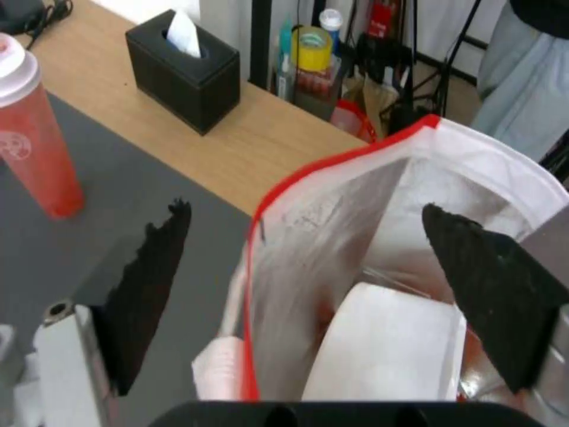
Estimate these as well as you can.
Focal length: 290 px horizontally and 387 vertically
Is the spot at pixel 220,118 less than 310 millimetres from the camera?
no

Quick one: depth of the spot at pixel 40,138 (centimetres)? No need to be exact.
Its depth is about 37 centimetres.

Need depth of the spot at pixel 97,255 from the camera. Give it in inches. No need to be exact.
That's 17 inches.

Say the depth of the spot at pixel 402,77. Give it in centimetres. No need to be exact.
Around 197 centimetres.

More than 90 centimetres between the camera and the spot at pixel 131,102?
no

